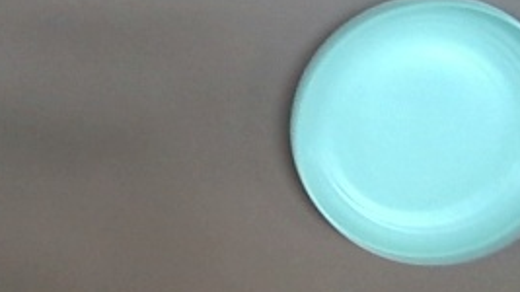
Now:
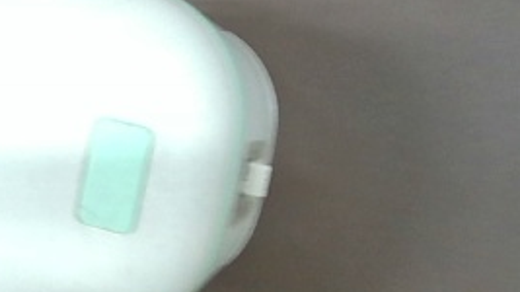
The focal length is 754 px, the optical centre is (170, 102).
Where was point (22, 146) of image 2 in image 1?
out of view
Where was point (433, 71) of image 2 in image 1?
out of view
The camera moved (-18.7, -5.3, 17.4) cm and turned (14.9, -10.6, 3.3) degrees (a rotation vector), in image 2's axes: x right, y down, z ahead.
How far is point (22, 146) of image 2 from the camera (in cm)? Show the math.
In image 1: out of view, so can't triangulate
Depth by eye ≈ 32.4 cm
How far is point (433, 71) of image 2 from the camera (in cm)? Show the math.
In image 1: out of view, so can't triangulate
Depth by eye ≈ 45.2 cm
